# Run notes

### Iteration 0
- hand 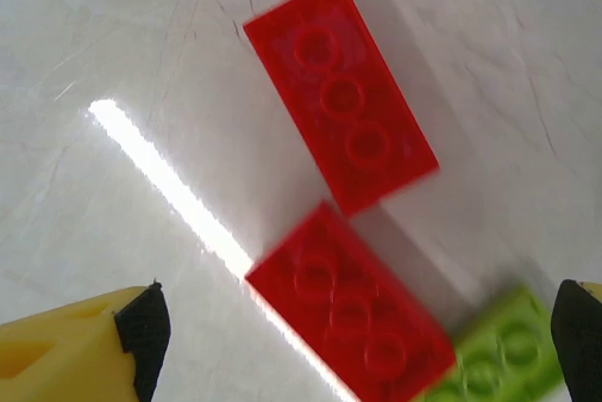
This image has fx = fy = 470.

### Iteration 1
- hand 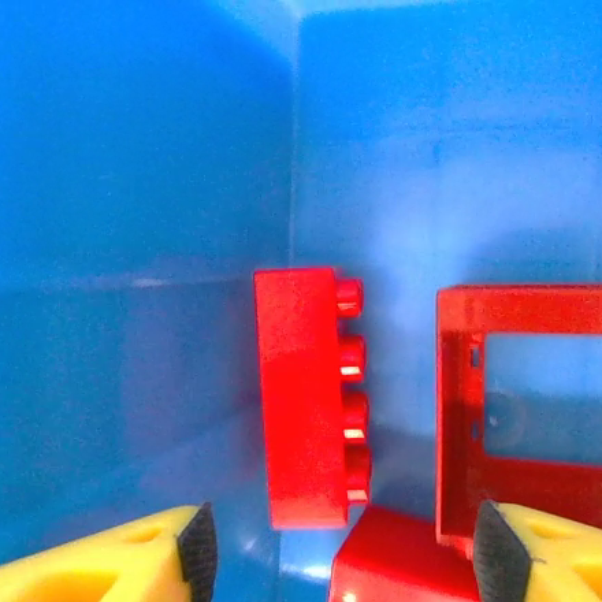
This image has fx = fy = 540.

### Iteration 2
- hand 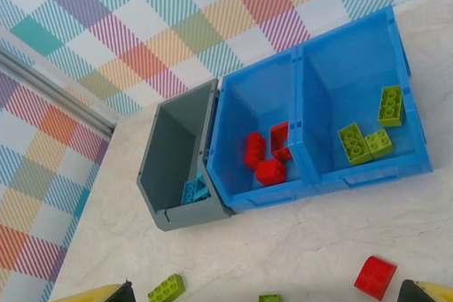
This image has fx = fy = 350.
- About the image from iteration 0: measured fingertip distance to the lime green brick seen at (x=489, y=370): 3in.
